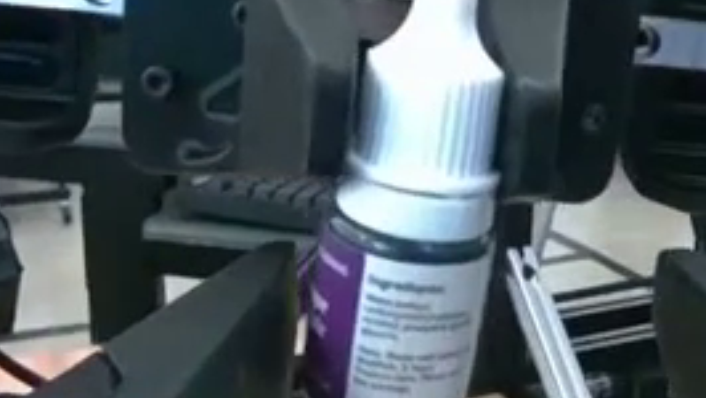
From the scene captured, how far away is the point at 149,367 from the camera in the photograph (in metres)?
0.074

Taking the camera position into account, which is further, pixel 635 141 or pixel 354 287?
pixel 635 141

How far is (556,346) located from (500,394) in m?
0.069

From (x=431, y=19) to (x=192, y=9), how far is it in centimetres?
6.6

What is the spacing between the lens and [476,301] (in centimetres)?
8.9

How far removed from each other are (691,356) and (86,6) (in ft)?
0.378

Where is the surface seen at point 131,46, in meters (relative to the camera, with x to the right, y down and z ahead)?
(-0.036, -0.025, 0.142)

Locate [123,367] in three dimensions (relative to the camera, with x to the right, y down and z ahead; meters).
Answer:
(-0.019, 0.014, 0.074)

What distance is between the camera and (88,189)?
809 mm

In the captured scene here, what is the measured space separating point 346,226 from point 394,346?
0.013 metres

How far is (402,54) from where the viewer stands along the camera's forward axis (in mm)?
84

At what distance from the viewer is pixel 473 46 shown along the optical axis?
0.085 meters

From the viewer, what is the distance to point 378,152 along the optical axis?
84mm

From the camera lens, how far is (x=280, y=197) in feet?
2.521

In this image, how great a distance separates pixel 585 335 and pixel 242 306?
64.6 cm

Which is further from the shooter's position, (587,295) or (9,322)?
(587,295)

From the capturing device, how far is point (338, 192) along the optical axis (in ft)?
0.288

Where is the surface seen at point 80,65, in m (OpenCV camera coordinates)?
(-0.052, -0.026, 0.166)

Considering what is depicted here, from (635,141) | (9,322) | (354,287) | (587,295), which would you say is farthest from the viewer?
(587,295)

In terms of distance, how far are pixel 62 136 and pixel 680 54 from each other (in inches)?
4.68

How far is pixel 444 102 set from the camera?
0.267 ft

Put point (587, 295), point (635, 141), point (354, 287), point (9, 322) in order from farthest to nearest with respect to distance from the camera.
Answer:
1. point (587, 295)
2. point (9, 322)
3. point (635, 141)
4. point (354, 287)
